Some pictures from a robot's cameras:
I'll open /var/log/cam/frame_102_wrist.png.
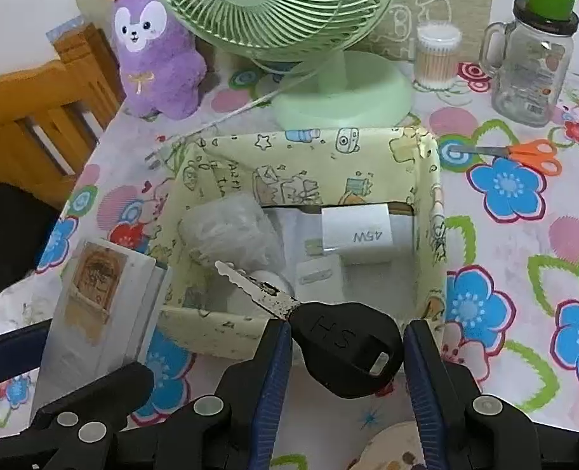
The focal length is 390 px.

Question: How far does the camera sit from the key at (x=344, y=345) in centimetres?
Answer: 12

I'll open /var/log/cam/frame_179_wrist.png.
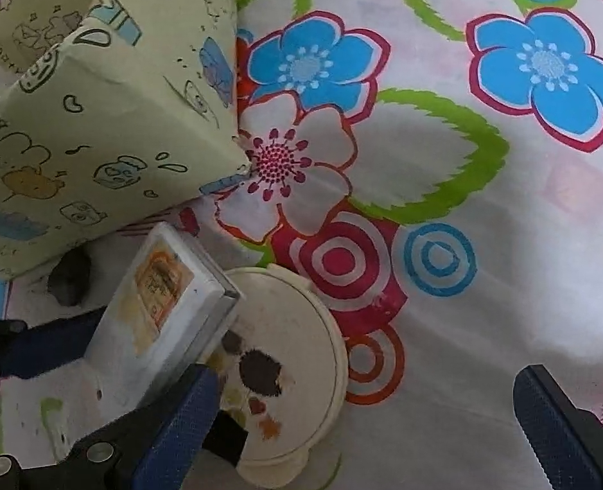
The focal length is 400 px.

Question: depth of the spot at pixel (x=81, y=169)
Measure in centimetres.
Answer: 13

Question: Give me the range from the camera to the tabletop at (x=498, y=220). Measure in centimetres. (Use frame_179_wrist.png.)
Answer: 13

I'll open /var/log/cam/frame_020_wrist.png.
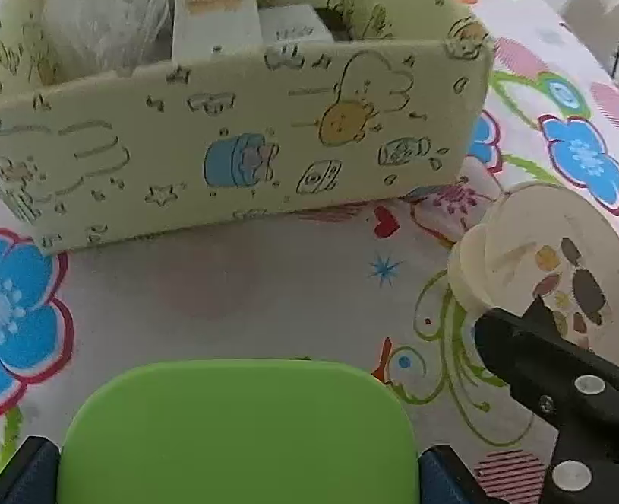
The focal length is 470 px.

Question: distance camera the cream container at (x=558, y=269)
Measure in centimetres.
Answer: 14

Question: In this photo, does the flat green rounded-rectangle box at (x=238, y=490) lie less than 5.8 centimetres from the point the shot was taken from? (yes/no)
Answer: no

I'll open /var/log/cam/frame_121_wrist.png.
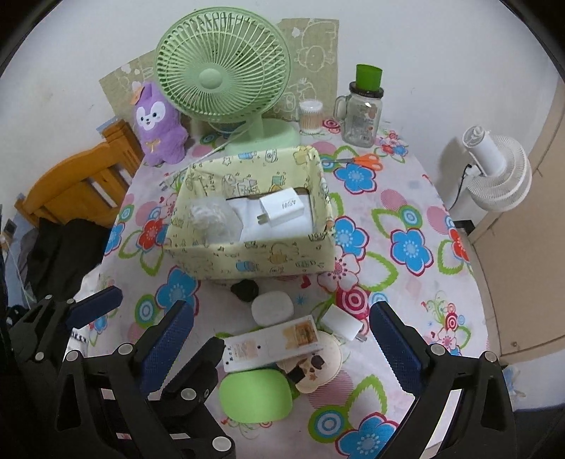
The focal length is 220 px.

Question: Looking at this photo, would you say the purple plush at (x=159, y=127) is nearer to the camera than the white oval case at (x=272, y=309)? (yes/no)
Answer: no

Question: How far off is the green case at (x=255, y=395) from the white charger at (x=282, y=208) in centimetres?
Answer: 26

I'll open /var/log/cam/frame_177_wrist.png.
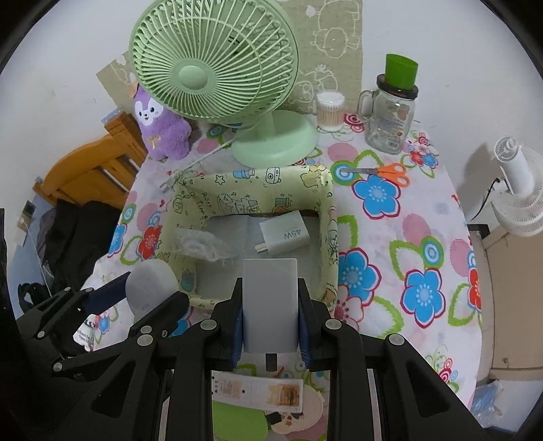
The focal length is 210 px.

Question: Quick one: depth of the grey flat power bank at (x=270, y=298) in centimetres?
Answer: 9

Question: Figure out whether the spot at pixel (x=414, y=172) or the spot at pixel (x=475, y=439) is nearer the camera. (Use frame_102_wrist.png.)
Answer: spot at pixel (x=475, y=439)

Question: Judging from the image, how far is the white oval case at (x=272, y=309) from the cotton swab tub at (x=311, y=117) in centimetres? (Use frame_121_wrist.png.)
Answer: 41

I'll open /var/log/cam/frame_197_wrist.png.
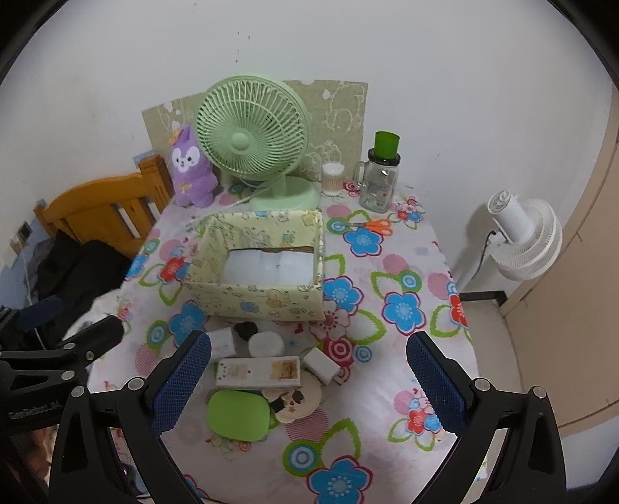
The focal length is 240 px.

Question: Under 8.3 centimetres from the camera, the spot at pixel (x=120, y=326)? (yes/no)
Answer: no

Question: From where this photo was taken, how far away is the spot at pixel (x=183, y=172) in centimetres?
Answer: 51

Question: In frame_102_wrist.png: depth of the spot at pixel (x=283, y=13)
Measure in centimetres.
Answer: 26

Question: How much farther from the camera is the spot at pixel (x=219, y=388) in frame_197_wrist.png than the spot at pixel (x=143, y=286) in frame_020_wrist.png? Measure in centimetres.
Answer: 10

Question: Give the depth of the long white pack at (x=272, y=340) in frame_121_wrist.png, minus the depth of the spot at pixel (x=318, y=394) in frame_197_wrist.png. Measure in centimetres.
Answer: -6

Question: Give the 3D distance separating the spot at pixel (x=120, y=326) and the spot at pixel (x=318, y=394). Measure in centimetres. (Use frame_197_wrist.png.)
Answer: 26

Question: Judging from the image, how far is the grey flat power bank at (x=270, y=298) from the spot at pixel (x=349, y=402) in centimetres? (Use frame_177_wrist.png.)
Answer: 6

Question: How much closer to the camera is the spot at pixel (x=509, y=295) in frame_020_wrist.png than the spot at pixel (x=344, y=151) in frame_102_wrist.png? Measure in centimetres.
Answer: 16

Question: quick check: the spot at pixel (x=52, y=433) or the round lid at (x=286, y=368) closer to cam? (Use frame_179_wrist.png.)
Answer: round lid at (x=286, y=368)

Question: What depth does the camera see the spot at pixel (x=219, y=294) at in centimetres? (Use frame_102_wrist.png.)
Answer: 33

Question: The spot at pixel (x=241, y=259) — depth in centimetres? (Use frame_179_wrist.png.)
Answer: 16

